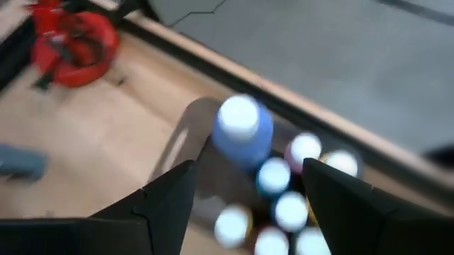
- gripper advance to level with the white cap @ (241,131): 48 mm.
